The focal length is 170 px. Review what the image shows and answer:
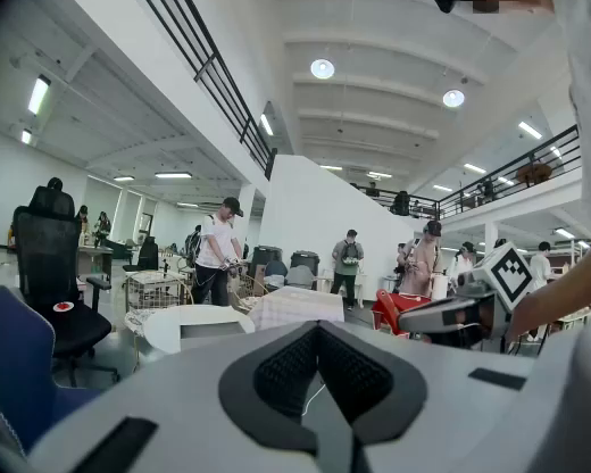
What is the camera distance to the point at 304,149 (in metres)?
7.671

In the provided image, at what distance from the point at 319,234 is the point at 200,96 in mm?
3587

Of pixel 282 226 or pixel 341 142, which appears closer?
pixel 282 226

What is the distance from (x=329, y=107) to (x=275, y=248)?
5.321 meters

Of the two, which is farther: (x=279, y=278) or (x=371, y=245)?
(x=371, y=245)

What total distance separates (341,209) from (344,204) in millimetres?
181

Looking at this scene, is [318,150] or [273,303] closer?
[273,303]

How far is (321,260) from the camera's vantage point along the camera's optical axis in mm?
4142

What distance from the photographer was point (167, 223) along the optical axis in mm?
6418

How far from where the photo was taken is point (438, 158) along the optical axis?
17.035 ft

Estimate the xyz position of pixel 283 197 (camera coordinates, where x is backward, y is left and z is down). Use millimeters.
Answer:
(-4527, 327, -1045)

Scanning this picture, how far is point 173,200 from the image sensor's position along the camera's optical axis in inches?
245.00

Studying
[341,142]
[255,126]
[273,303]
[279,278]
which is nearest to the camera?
[273,303]

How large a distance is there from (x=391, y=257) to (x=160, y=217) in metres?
8.436

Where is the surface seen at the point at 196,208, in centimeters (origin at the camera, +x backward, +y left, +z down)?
(-673.0, 415.1, -114.9)

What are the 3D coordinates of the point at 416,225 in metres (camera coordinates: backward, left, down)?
(-4.856, -3.994, -0.371)

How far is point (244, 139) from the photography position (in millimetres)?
3377

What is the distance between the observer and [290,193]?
4.512m

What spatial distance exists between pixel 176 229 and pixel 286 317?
23.749 ft

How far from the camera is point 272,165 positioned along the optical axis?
15.748ft

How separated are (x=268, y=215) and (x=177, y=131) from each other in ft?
9.106

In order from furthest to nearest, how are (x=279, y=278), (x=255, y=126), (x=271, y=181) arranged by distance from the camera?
(x=271, y=181), (x=255, y=126), (x=279, y=278)

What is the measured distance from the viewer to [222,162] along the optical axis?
2800mm
